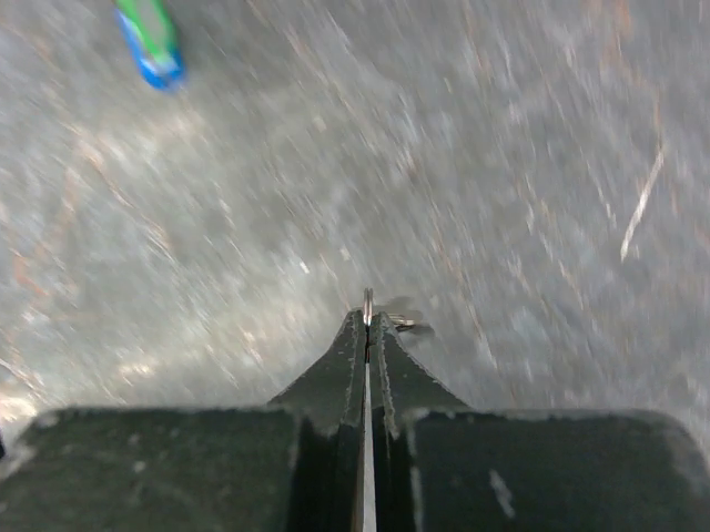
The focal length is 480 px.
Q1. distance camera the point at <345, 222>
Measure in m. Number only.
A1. 0.268

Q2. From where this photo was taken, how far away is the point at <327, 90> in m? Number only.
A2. 0.264

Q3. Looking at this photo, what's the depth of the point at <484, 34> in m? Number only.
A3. 0.261

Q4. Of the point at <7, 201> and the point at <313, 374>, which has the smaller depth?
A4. point at <313, 374>

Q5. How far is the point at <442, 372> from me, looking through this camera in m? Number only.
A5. 0.271

